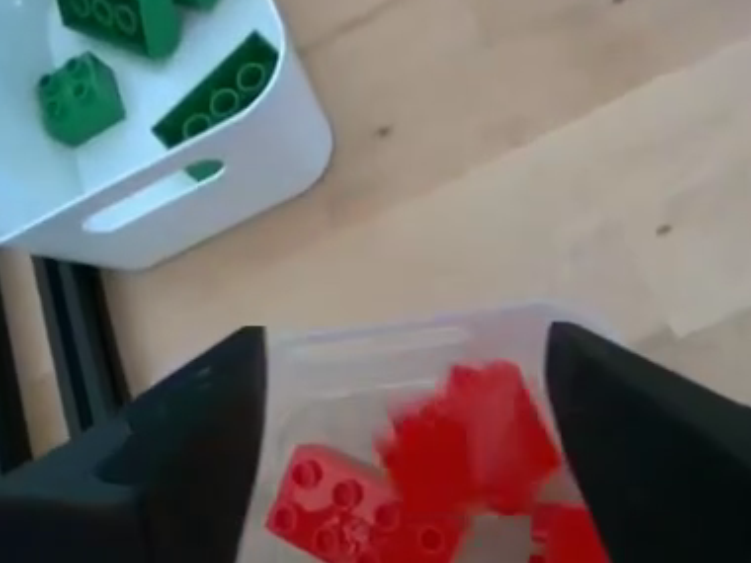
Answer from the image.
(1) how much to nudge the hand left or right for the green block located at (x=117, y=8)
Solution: 12 centimetres to the left
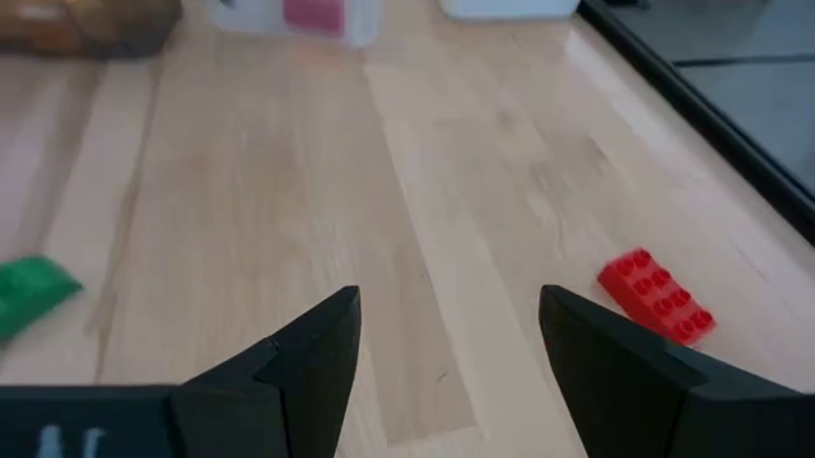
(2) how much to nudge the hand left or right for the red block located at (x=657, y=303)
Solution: 13 centimetres to the right
